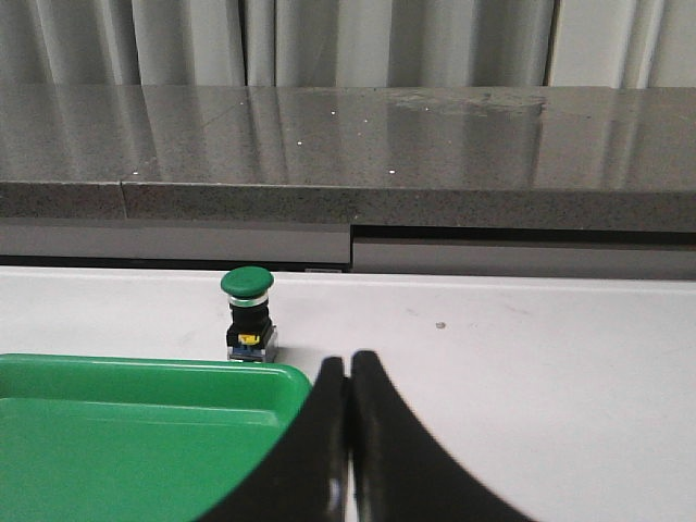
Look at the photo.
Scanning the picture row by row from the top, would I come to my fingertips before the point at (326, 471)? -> yep
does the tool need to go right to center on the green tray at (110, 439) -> nope
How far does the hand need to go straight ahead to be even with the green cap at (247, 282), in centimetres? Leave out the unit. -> 25.5
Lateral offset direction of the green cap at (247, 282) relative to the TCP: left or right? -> left
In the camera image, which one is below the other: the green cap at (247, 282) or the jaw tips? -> the jaw tips
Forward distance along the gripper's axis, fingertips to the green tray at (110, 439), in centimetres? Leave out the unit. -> 18.7
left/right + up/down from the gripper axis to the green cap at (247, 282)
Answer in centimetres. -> left: 7.5, down: 8.8
